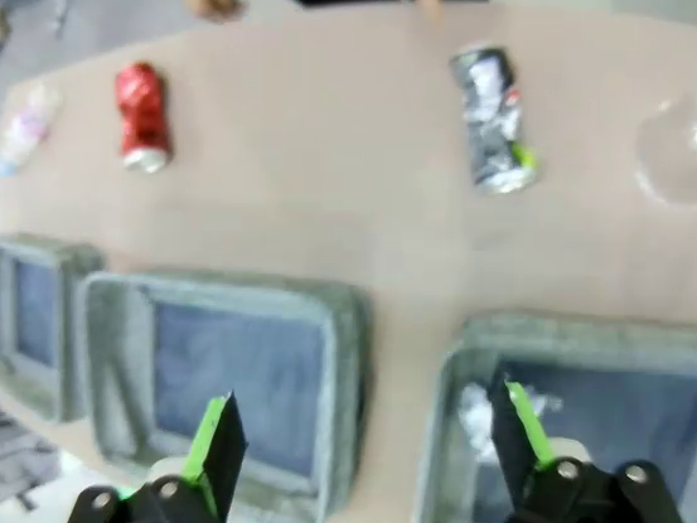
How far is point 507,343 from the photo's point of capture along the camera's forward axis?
11.19 inches

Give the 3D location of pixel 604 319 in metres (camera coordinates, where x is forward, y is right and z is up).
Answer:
(0.338, 0.210, -0.046)

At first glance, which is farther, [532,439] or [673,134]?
[673,134]

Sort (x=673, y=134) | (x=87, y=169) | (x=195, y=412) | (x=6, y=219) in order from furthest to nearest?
1. (x=6, y=219)
2. (x=87, y=169)
3. (x=195, y=412)
4. (x=673, y=134)

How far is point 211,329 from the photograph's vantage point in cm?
46.5

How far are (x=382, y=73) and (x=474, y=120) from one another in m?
0.115

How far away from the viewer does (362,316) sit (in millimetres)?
397

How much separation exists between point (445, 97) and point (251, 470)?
0.415 meters

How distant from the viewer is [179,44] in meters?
0.493

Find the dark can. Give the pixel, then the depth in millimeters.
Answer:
(493, 119), 331 millimeters

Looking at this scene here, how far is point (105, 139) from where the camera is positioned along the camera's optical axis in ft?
1.760

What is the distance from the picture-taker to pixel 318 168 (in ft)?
1.402

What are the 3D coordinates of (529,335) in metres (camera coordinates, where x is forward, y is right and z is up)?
(0.287, 0.120, -0.048)

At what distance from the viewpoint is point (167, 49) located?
0.500 metres

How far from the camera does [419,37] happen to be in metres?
0.392

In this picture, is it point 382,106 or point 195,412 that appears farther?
point 195,412

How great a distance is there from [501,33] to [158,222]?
0.411 meters

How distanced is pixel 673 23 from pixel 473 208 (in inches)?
10.64
